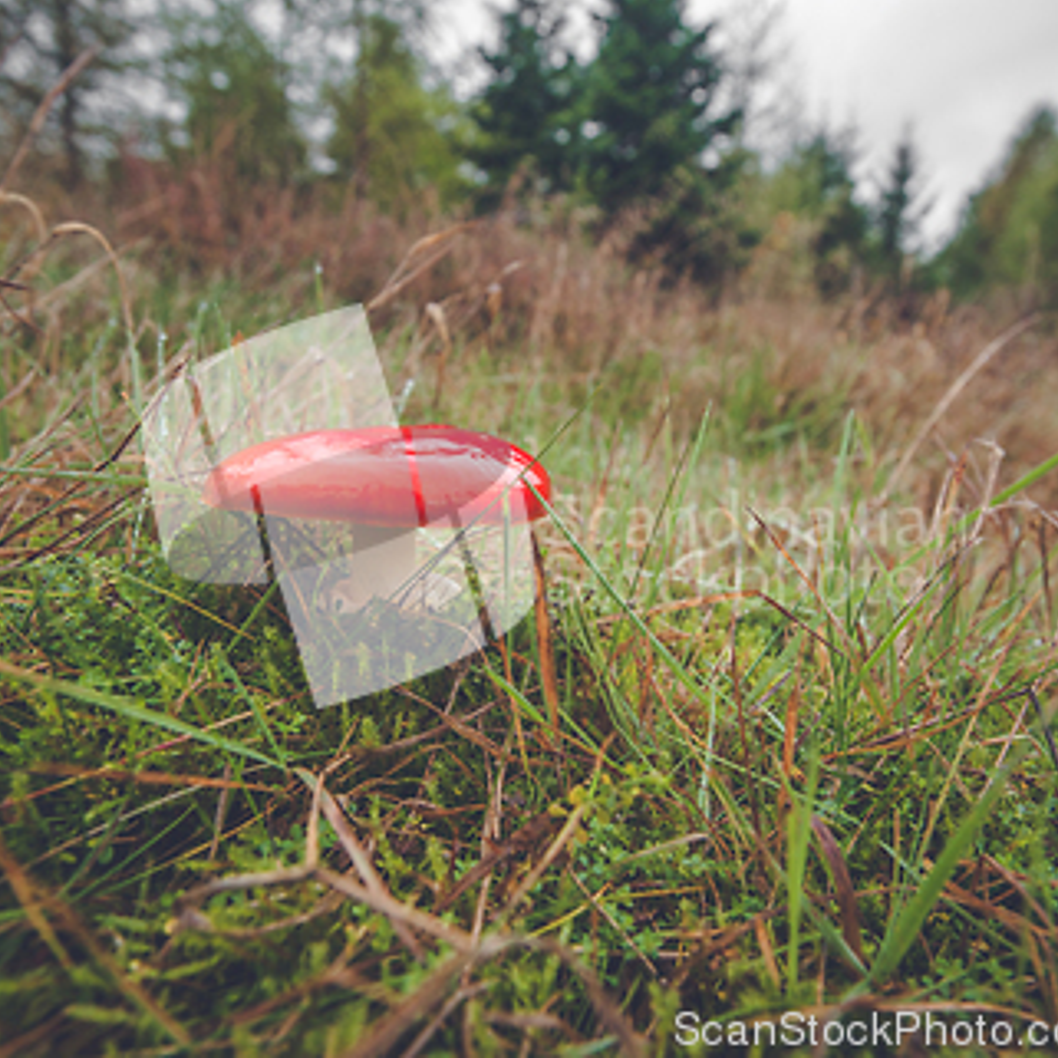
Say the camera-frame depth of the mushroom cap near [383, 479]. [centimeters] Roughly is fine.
It's roughly 25 cm from the lens.
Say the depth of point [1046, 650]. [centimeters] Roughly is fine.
It's roughly 34 cm from the lens.
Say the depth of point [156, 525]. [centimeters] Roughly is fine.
It's roughly 31 cm from the lens.
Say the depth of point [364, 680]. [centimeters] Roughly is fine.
It's roughly 27 cm from the lens.
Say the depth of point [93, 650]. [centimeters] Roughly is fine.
It's roughly 26 cm from the lens.
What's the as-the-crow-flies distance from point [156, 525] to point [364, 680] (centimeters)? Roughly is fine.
About 12 cm, straight-line.
